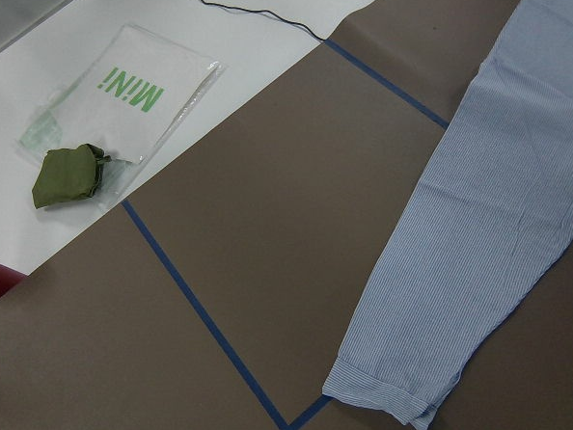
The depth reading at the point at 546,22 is 631 mm.
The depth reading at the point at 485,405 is 447 mm.
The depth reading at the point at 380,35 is 689 mm.
